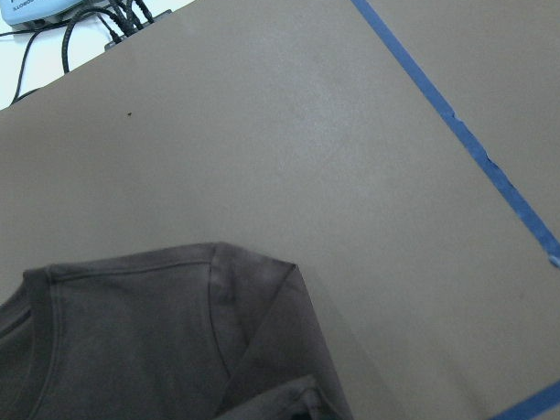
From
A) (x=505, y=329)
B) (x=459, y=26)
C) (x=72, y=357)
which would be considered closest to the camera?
(x=505, y=329)

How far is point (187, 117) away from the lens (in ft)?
1.158

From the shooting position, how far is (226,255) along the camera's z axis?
0.991ft

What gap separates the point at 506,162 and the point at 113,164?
0.299m

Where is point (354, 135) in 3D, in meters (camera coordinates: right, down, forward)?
(0.056, -0.056, 0.318)

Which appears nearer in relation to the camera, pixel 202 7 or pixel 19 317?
pixel 19 317

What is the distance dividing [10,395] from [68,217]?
13.6 centimetres

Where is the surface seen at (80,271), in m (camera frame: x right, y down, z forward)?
(-0.152, 0.047, 0.322)

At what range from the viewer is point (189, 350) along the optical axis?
0.286m

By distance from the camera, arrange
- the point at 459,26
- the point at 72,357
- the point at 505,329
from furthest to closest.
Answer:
the point at 459,26 > the point at 72,357 > the point at 505,329

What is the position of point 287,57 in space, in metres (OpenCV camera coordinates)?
(0.006, -0.128, 0.354)

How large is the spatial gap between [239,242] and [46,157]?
0.643 feet

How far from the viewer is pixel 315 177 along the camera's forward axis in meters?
0.313

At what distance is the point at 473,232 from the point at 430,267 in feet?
0.121

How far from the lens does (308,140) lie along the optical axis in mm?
324

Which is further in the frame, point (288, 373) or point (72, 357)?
point (72, 357)

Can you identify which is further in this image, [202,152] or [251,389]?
[202,152]

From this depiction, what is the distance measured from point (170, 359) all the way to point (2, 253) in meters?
0.174

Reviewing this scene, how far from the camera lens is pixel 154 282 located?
30.7cm

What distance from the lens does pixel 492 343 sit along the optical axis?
25.4cm

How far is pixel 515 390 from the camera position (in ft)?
0.800

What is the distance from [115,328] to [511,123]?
315mm

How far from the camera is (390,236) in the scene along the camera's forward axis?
0.287 meters
